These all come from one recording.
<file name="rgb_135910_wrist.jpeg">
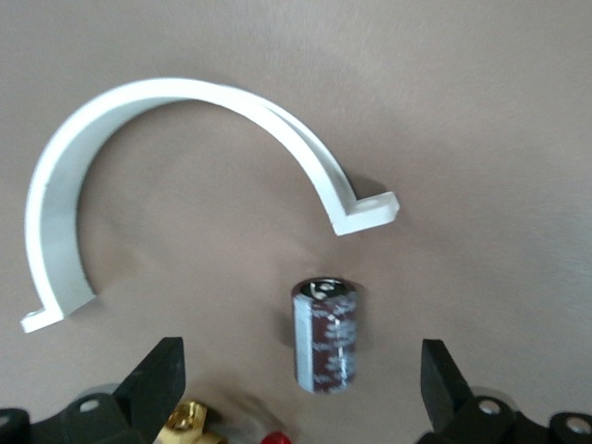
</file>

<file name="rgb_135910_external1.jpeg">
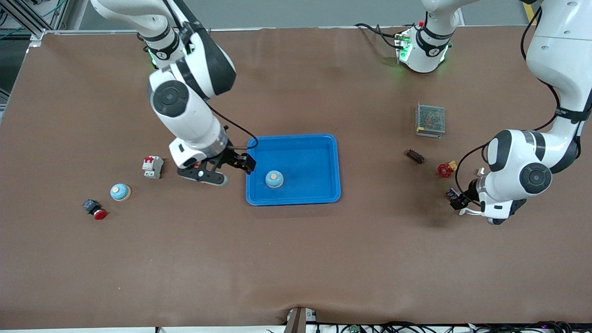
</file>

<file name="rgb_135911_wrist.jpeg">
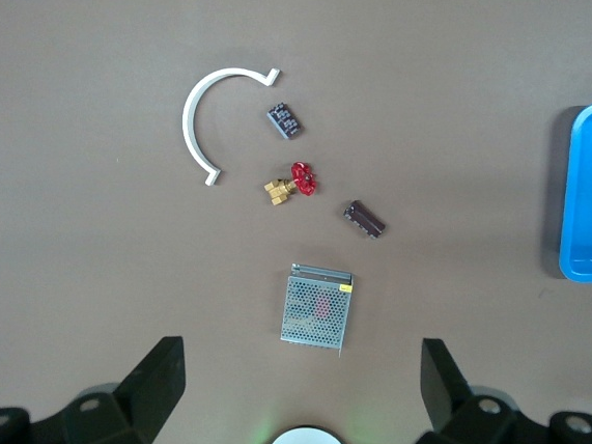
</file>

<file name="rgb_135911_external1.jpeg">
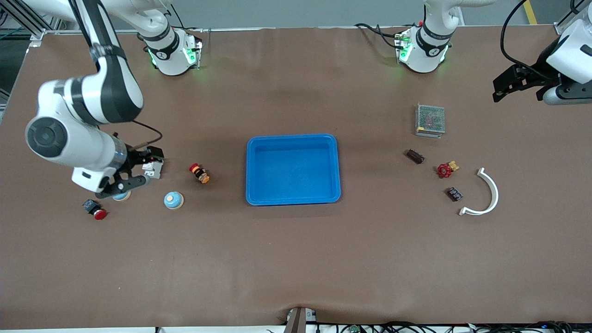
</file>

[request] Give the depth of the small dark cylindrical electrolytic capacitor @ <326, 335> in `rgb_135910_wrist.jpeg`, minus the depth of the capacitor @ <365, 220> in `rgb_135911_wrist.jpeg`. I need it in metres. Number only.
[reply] -0.428
